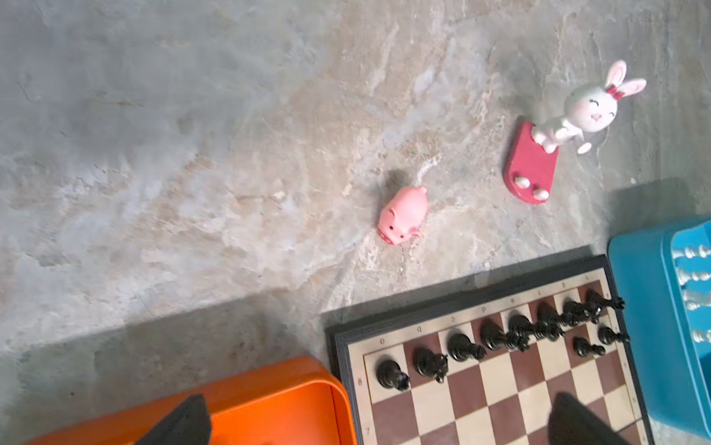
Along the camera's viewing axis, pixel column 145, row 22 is 10.2in out.
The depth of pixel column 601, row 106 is 10.9in.
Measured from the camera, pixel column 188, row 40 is 10.5in away.
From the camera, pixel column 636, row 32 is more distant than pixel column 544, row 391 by 5.5in.
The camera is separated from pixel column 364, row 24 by 12.3in.
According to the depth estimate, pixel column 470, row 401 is 10.8in from the camera.
